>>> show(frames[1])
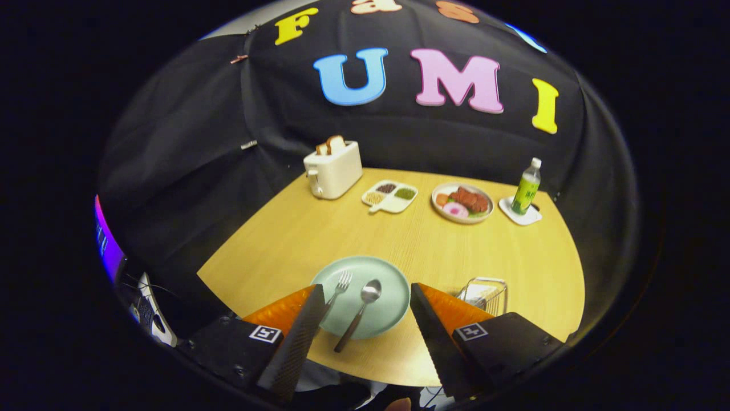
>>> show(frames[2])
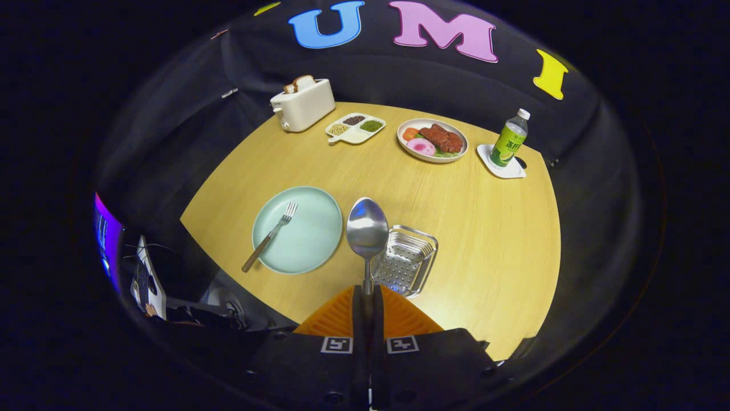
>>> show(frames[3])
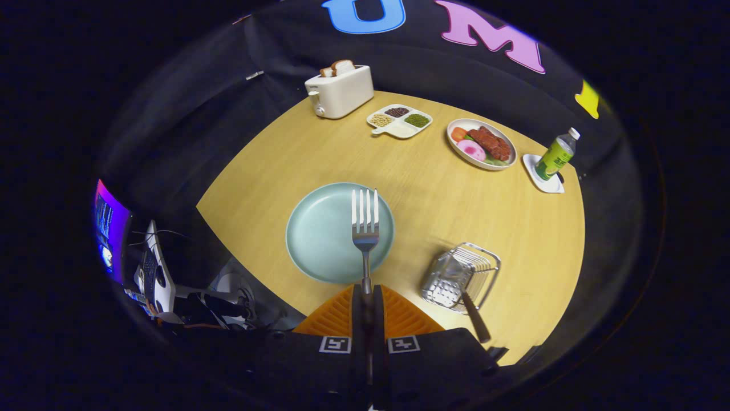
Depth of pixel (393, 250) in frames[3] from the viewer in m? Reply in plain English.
About 0.325 meters.
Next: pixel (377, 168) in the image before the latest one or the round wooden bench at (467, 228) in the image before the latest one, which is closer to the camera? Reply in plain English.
Looks like the round wooden bench at (467, 228) in the image before the latest one.
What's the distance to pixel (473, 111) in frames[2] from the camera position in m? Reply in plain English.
About 0.496 meters from the camera.
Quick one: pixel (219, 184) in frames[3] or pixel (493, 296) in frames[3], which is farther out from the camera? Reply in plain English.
It's pixel (219, 184) in frames[3].
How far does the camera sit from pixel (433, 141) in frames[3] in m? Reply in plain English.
Its depth is about 0.431 meters.
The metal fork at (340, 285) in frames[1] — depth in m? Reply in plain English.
Roughly 0.365 meters from the viewpoint.
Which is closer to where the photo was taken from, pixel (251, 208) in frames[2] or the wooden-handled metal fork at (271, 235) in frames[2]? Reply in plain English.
The closer one is the wooden-handled metal fork at (271, 235) in frames[2].
